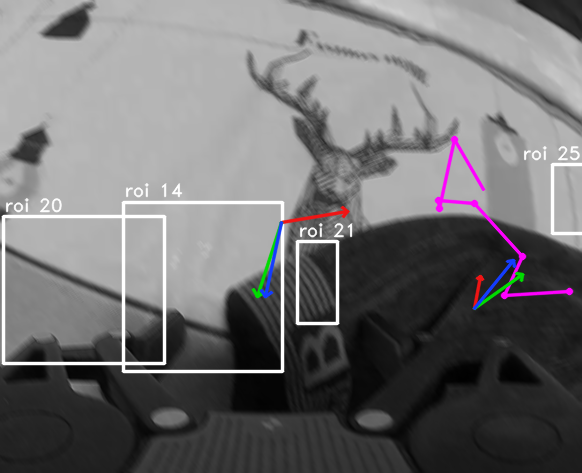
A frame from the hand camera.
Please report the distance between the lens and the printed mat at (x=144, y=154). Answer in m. 0.203 meters
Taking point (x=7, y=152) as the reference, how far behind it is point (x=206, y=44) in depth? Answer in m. 0.062 meters
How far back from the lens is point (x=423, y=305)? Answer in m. 0.161 meters
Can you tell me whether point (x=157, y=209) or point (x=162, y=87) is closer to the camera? point (x=157, y=209)
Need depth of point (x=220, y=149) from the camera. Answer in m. 0.213 meters
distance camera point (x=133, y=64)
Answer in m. 0.231 meters
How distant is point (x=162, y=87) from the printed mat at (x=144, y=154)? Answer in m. 0.061 meters
